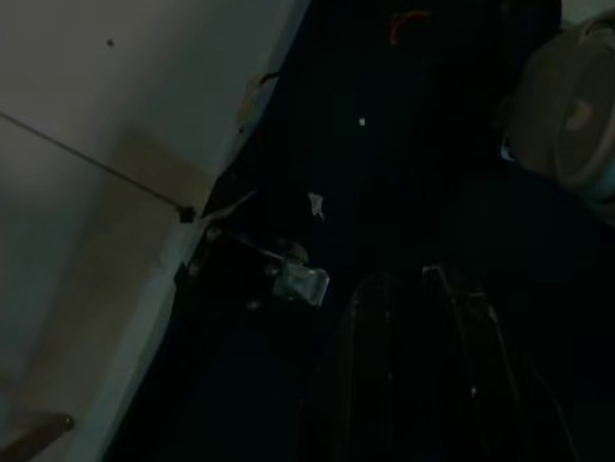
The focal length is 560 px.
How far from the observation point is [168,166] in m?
0.584

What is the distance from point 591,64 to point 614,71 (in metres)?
0.028

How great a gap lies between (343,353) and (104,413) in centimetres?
63.7

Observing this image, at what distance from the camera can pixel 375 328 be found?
0.080m

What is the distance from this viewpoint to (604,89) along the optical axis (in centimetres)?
22.2

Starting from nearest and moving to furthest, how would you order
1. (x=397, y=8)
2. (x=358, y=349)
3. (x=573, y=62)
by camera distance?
1. (x=358, y=349)
2. (x=573, y=62)
3. (x=397, y=8)

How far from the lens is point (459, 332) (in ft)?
0.260

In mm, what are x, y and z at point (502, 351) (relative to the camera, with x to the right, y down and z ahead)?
(27, 17, 76)

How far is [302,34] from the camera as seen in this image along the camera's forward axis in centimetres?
54.3

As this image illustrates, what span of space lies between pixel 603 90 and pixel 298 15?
377 millimetres

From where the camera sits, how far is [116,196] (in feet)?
1.967

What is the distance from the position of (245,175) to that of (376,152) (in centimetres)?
13.5

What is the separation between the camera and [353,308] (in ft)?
0.278

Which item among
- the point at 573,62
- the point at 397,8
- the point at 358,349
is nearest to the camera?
the point at 358,349

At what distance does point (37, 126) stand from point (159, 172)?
0.447 feet

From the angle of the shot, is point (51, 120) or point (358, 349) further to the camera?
point (51, 120)

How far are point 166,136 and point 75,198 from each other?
0.120 m

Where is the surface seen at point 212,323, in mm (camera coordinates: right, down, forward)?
(-98, 96, 604)

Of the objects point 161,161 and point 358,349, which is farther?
point 161,161

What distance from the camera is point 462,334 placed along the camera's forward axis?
79mm

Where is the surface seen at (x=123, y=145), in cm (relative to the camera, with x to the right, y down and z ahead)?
(-18.7, -8.8, 58.8)

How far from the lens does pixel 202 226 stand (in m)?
0.589

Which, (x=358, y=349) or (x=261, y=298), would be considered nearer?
(x=358, y=349)
